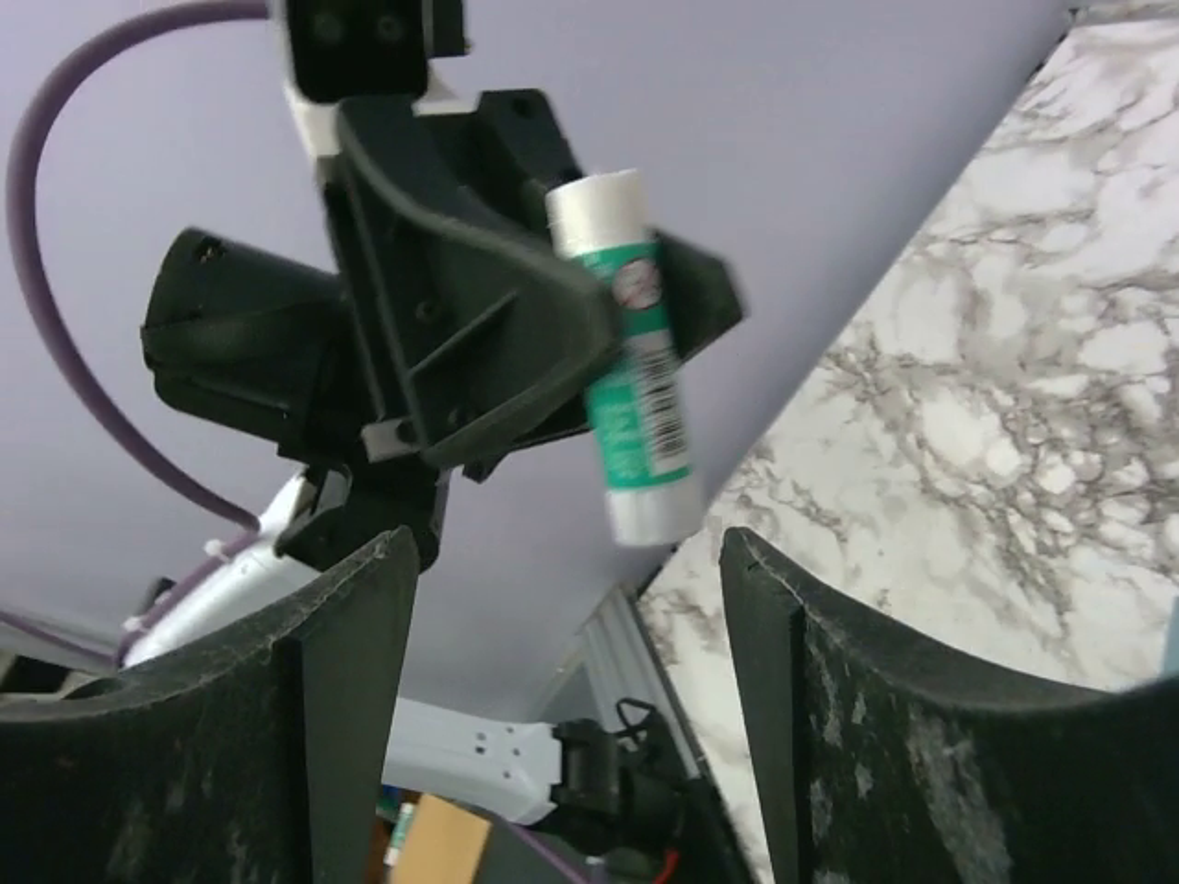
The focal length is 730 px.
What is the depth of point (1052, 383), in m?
0.515
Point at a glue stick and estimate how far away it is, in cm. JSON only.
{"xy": [599, 210], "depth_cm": 13.7}
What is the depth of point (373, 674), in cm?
11.8
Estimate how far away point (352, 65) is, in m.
0.214
